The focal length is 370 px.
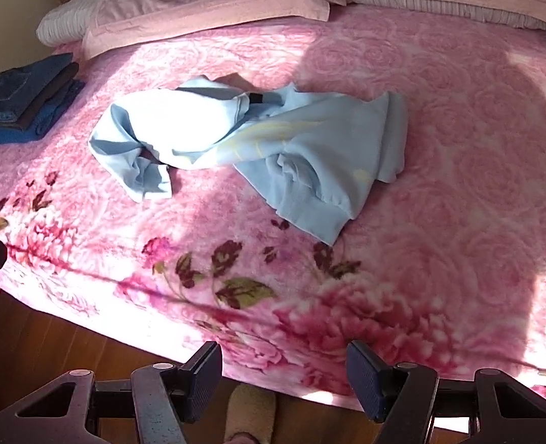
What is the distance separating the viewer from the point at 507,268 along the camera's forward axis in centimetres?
43.5

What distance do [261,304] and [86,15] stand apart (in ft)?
3.832

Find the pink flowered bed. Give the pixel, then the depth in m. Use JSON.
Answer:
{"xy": [483, 135], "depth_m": 0.560}

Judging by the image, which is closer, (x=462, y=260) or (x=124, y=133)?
(x=462, y=260)

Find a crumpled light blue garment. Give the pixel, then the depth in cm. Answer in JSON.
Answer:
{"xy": [250, 144], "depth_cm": 57.6}

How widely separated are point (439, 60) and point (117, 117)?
663 mm

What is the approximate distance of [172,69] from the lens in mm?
844

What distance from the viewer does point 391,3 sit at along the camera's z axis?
83.7 cm

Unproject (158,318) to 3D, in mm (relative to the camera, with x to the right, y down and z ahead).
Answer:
(-177, 145, 545)

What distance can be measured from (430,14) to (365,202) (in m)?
0.634

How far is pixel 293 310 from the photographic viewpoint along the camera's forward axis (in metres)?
0.469

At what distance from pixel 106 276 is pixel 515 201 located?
25.67 inches

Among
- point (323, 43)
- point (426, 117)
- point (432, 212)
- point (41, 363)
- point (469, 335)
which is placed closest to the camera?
point (469, 335)

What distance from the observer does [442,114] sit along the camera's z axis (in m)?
0.601

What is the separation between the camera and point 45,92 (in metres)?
0.815

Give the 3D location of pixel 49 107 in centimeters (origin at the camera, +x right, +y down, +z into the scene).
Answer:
(-58.6, -31.5, 83.3)

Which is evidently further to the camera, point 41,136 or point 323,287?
point 41,136

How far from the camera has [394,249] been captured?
0.483m

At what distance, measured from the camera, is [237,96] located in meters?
0.603
